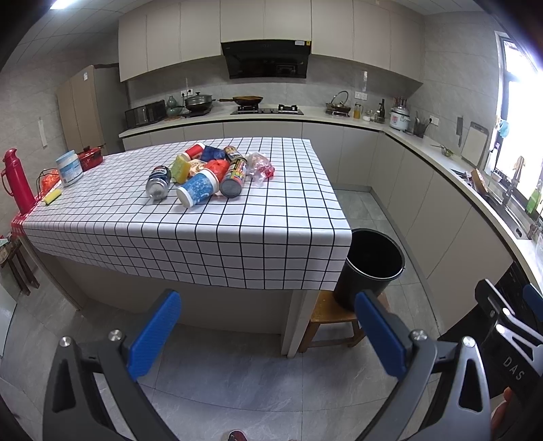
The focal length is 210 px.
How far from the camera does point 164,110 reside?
2.065 m

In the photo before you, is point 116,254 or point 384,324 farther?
point 116,254

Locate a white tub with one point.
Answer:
(69,167)

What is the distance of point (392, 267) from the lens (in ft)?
2.099

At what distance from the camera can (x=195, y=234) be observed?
1.321 ft

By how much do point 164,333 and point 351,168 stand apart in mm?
2349

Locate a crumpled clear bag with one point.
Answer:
(260, 165)

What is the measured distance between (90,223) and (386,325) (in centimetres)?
64.1

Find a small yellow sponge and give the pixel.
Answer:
[53,196]

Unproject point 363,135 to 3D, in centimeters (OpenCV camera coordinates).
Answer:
(101.4, -98.7, 180.1)

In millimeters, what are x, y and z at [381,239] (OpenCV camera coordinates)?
(434, 31, 687)

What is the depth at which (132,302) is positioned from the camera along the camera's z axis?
3.357 ft

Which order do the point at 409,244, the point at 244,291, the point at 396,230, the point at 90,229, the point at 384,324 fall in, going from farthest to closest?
the point at 396,230, the point at 409,244, the point at 244,291, the point at 90,229, the point at 384,324

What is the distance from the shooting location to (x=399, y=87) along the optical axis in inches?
68.15

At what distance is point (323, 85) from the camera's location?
1.932m

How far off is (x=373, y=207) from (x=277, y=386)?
1.916 m

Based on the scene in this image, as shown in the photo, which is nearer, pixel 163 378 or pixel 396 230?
pixel 163 378

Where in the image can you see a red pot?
[90, 157]

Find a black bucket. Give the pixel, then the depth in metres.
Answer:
(372, 268), 0.760 metres

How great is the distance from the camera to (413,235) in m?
1.374

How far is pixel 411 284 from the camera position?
124.2cm

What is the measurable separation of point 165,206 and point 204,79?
7.701 ft

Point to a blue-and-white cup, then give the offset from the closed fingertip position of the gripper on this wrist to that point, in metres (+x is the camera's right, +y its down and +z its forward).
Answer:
(199, 192), offset (-0.148, -0.120, 0.311)
